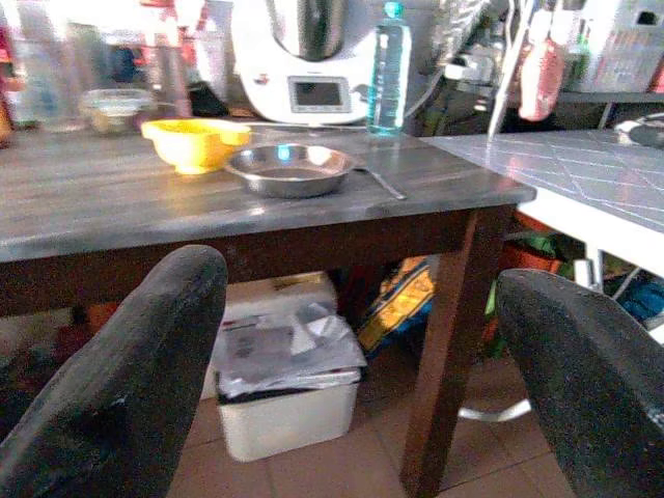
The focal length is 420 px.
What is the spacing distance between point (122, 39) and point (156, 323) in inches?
39.92

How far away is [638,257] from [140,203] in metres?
0.560

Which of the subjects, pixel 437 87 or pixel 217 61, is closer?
pixel 217 61

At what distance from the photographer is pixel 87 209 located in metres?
0.449

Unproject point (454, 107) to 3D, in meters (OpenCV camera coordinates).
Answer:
(0.302, -0.354, 1.065)

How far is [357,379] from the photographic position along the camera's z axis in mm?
924

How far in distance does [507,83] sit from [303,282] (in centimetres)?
66.9

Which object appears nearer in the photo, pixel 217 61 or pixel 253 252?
pixel 253 252

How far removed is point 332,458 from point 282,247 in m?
0.730

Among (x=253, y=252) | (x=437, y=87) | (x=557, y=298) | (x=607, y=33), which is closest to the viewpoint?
(x=557, y=298)

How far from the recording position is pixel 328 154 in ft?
1.919

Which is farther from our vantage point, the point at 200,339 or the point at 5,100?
the point at 5,100

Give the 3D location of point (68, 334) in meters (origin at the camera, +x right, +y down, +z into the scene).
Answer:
(-0.643, 0.212, 1.006)

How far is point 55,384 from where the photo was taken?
0.198ft

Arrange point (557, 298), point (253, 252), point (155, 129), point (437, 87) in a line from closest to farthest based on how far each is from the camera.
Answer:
1. point (557, 298)
2. point (253, 252)
3. point (155, 129)
4. point (437, 87)

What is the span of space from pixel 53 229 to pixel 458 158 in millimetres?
577

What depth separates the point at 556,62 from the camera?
2.782 ft

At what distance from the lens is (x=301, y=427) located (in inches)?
39.14

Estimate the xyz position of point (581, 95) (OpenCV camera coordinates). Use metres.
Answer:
(0.563, -0.345, 0.957)

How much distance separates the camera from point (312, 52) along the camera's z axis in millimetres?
844

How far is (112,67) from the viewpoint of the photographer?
2.931ft

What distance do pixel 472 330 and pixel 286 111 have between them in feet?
1.732

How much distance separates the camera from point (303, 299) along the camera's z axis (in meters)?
1.058
